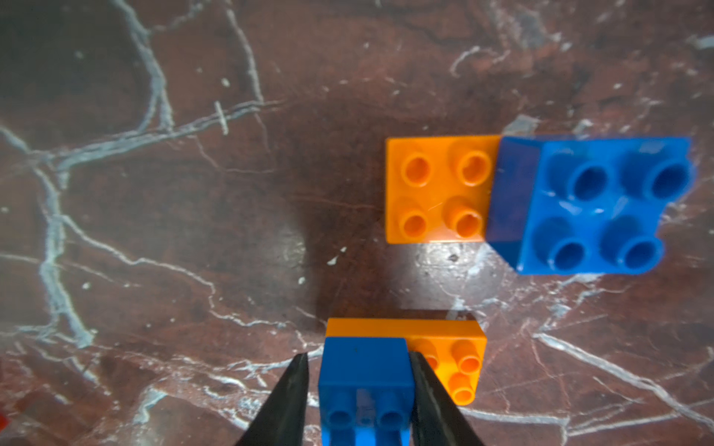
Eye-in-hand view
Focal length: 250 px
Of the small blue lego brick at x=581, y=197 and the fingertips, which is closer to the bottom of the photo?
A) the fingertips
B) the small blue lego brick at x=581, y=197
A) the fingertips
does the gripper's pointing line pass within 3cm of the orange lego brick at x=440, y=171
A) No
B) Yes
A) No
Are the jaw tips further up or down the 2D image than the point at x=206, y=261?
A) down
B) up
A) down
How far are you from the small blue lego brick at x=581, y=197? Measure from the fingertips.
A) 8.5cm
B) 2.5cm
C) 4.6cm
A) 8.5cm
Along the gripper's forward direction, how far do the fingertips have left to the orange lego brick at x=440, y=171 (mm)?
11mm
